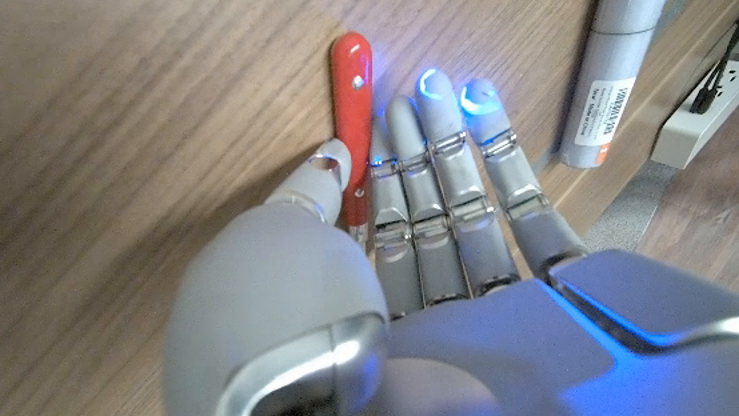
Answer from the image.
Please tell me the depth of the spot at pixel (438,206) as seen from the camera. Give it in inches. 5
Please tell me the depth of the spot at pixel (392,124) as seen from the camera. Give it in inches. 5
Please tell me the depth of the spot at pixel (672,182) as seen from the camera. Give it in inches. 20
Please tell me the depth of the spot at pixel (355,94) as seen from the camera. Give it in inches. 5
